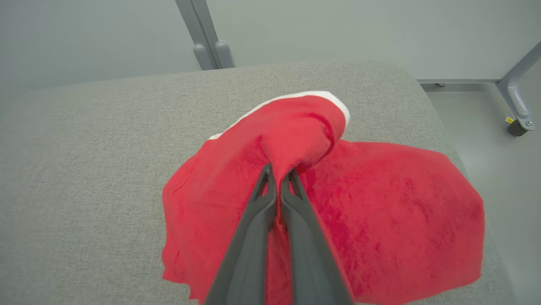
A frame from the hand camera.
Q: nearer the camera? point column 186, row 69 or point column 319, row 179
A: point column 319, row 179
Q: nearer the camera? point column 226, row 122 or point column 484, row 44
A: point column 226, row 122
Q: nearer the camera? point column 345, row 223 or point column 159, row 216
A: point column 345, row 223
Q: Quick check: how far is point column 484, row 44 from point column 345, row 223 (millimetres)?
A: approx. 722 mm
